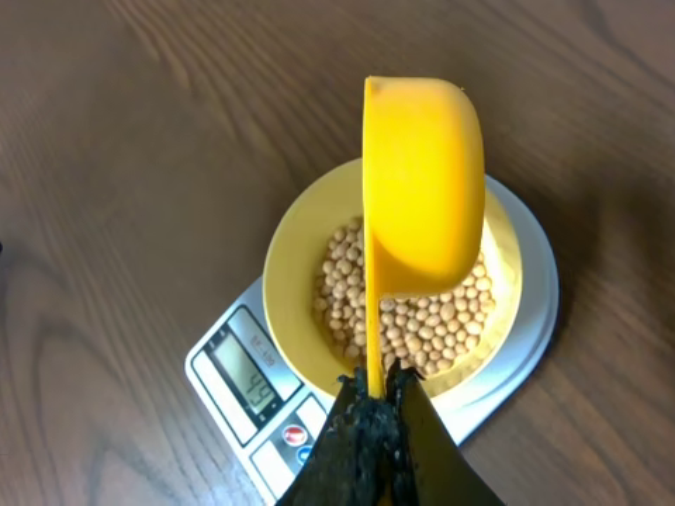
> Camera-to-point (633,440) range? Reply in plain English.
It's roughly 21.9 centimetres from the lens.
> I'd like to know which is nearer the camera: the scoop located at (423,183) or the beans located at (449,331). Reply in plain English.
the scoop
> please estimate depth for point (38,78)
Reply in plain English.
It's 48.4 centimetres away.
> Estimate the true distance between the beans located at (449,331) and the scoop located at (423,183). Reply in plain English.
Best guess: 14.1 centimetres.
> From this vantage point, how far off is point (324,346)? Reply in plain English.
I'd estimate 23.1 centimetres.
